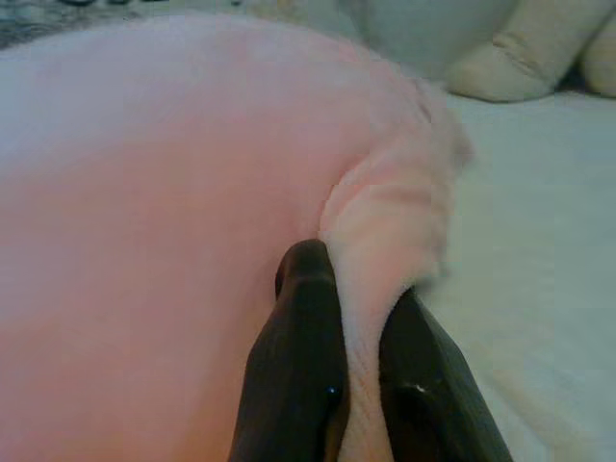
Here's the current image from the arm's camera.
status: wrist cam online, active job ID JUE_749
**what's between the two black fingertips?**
A fold of soft pink fabric.

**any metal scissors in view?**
No, none visible.

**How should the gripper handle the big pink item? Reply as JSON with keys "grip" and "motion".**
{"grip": "pinch a fold of the soft fabric firmly enough that it doesn't slip", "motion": "lift slowly and let the soft body sag"}

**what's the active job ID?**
JUE_749

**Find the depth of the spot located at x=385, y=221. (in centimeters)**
9.2

